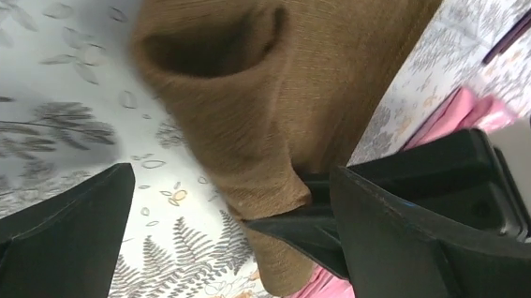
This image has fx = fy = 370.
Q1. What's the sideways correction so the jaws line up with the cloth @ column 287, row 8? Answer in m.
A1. 0.023 m to the right.

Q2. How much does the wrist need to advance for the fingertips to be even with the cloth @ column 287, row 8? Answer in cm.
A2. 5.3 cm.

